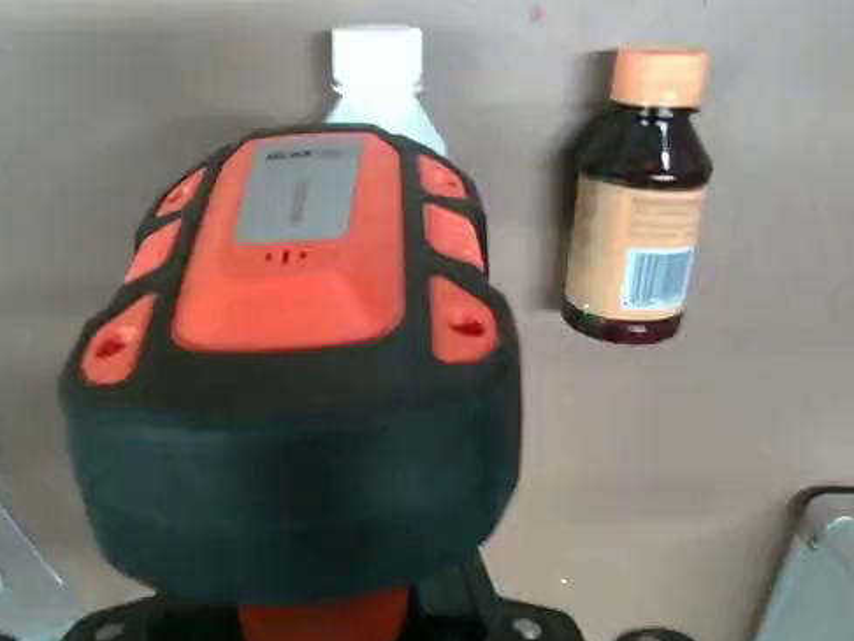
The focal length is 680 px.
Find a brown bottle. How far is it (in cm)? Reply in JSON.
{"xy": [633, 201], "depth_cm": 22.3}
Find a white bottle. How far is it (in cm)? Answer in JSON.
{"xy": [376, 69], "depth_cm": 20.9}
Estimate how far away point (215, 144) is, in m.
0.251
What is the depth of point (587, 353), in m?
0.296
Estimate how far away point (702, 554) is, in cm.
35.2
